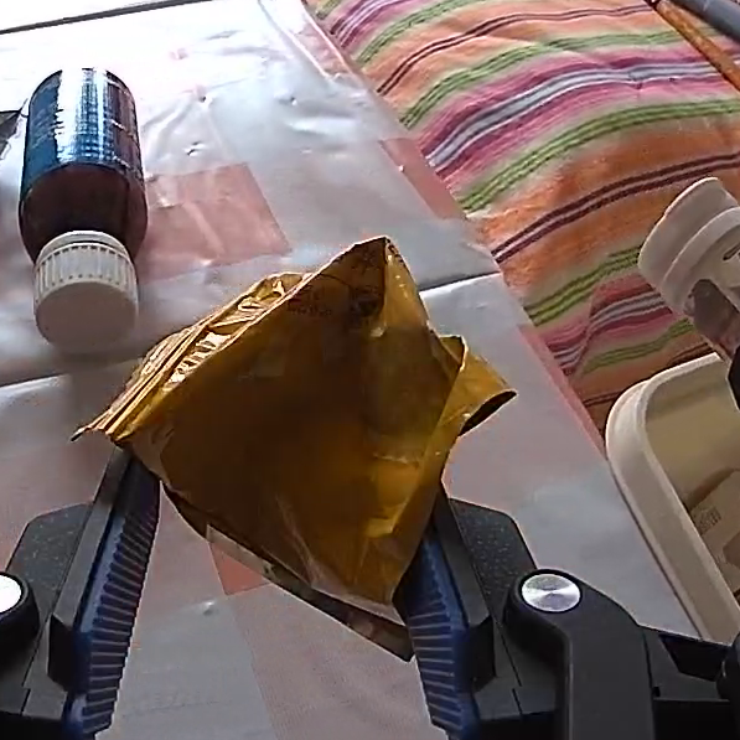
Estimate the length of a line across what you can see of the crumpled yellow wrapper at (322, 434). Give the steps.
Actual size ≈ 4.2 cm
Opposite edges: (229, 539), (428, 316)
Size in the image = √((428 - 229)² + (539 - 316)²) = 299 px
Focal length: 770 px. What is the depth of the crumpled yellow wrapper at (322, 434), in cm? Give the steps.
Depth = focal length · actual size / size in the image = 770 · 4.2 / 299 = 10.8 cm
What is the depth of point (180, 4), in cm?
40.8
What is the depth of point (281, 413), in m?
0.104
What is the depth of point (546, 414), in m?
0.212
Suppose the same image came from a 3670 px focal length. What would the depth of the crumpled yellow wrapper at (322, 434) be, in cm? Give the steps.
Depth = focal length · actual size / size in the image = 3670 · 4.2 / 299 = 51.6 cm
